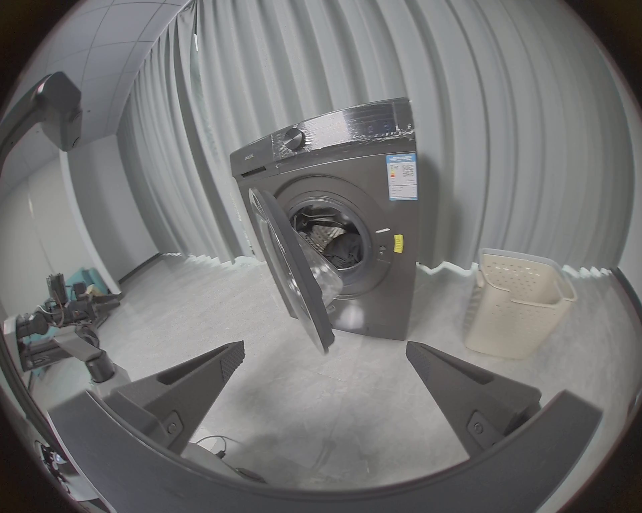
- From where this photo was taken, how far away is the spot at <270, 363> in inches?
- 28 in from the camera.
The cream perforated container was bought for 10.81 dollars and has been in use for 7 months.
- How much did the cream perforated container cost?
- It cost 10.81 dollars.
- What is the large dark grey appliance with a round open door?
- It is a front-loading washing machine.
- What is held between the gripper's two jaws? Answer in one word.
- Nothing
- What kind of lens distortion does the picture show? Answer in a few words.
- Wide-angle fisheye curving
